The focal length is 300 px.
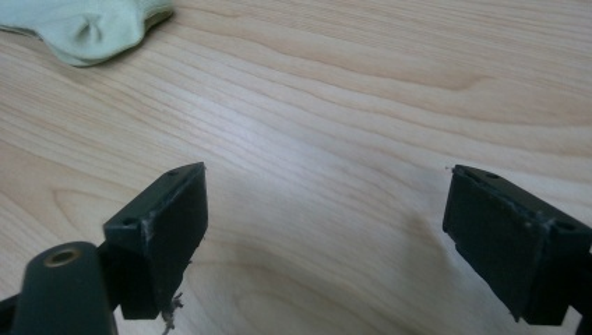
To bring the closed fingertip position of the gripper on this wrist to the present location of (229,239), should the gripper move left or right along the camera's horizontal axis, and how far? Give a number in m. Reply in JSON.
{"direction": "left", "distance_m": 0.034}

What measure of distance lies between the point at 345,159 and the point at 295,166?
2.1 centimetres

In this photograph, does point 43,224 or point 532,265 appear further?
point 43,224

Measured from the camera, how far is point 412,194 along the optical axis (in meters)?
0.117

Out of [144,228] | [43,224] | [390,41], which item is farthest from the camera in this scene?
[390,41]

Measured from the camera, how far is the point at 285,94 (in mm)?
145

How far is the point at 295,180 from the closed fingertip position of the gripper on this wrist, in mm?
15

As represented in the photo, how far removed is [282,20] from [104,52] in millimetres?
100

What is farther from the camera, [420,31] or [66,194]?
[420,31]

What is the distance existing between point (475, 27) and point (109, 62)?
197mm

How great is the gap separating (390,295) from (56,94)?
19.2 cm

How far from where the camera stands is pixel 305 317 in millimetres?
102

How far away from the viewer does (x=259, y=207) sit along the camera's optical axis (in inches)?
4.76

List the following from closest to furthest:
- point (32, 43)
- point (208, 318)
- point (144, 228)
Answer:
point (144, 228) → point (208, 318) → point (32, 43)

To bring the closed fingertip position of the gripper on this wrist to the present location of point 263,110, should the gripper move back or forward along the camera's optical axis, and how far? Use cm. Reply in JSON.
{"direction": "forward", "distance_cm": 3.0}

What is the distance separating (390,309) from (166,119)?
0.414 feet

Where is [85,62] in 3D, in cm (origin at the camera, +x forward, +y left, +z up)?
(16.7, 11.6, 5.9)

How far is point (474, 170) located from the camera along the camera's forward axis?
0.282 ft

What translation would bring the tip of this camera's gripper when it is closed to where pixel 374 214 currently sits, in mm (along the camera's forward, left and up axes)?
(3, -21, -9)

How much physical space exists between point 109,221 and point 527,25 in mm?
194

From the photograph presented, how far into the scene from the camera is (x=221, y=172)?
13.0cm

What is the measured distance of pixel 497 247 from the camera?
0.239ft

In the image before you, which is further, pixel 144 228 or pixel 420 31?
pixel 420 31

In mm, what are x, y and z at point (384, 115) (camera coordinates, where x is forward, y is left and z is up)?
(134, -40, 24)

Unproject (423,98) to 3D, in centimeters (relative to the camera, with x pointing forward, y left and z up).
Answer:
(13.6, -5.8, 3.1)

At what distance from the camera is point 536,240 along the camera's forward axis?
2.44 inches

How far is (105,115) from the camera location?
0.152 meters
